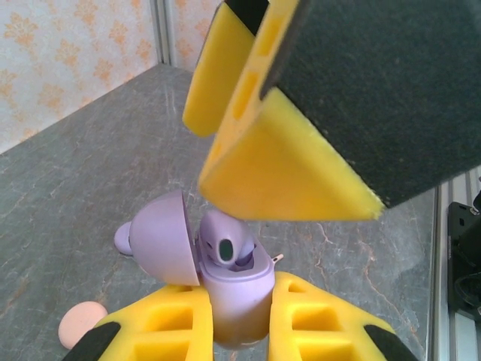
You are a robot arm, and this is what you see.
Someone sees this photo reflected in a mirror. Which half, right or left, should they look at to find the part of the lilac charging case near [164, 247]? right
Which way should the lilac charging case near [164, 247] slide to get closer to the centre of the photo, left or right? right
